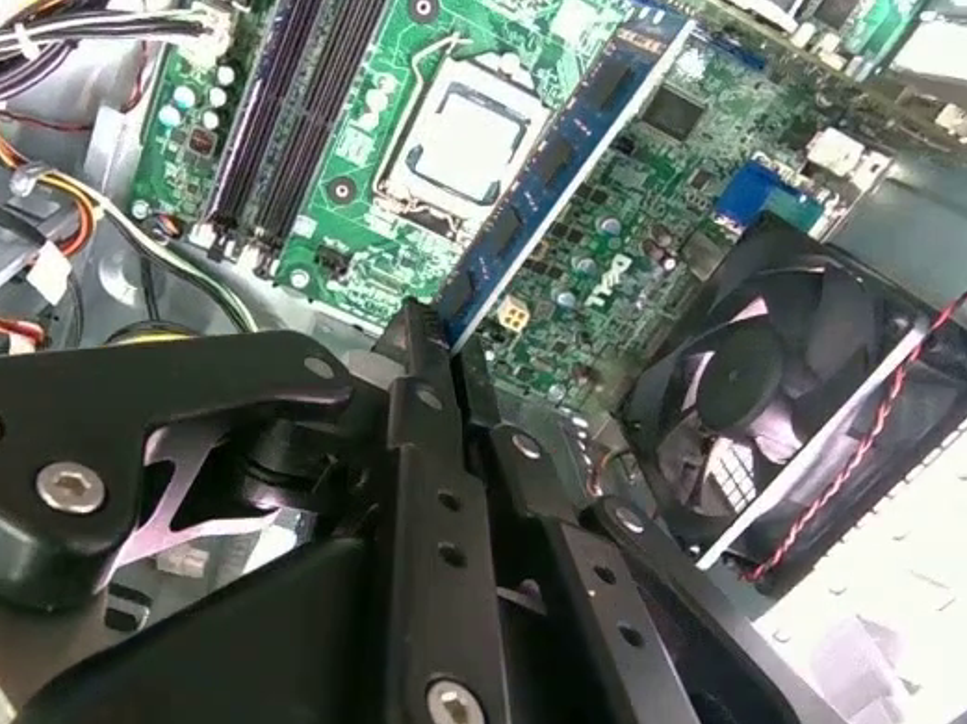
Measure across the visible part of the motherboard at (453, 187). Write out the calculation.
Physical size ≈ 28.1 cm
Opposite edges: (134, 187), (873, 187)
Apparent size = 873 - 134 = 739 px
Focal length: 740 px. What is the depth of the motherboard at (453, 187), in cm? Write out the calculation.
Distance = focal length * physical size / apparent size = 740 * 28.1 / 739 = 28.1 cm
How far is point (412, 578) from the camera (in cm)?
7.7
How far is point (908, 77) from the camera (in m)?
0.249
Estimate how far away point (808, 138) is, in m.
0.283
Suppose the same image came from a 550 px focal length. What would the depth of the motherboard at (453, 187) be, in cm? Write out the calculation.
Distance = focal length * physical size / apparent size = 550 * 28.1 / 739 = 20.9 cm
